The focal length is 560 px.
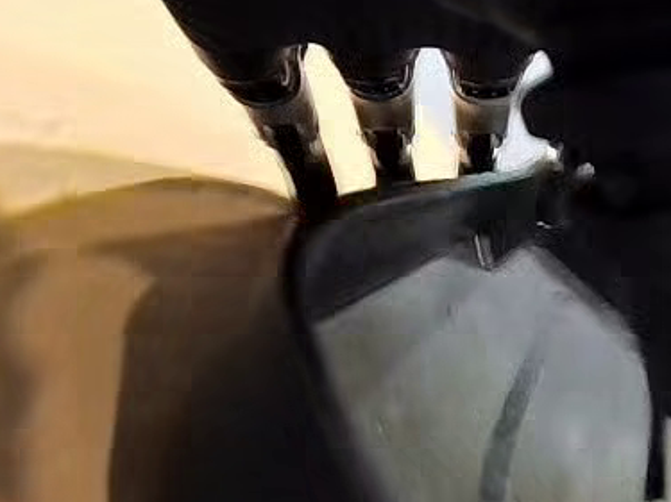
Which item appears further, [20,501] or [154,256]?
[154,256]

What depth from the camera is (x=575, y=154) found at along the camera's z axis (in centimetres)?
6.3

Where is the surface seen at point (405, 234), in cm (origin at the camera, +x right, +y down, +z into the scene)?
(2.2, -0.5, 17.6)

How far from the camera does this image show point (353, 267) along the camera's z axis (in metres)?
0.17

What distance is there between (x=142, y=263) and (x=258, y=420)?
0.258ft

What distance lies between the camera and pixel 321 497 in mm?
114

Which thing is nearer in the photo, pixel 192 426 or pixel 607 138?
pixel 607 138

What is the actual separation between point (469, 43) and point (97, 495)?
125 millimetres

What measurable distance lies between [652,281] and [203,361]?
0.12 meters

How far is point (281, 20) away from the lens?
97 mm

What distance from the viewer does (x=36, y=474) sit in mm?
139

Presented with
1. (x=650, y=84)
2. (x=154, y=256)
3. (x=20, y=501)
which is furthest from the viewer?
(x=154, y=256)

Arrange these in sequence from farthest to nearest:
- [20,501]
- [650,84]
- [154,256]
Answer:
1. [154,256]
2. [20,501]
3. [650,84]

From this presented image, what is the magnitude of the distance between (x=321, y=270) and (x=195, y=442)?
53 millimetres

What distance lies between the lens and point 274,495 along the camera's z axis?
11.6 centimetres

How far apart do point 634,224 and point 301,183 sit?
0.12 m

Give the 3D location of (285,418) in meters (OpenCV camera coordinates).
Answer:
(-0.011, 0.038, 0.127)

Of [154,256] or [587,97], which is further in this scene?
[154,256]

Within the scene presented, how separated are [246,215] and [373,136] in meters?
0.06

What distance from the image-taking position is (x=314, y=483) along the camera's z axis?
0.380ft

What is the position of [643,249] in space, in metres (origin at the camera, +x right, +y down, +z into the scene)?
(0.033, -0.001, 0.057)

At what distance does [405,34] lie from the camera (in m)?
0.10

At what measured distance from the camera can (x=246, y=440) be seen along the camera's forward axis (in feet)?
0.41
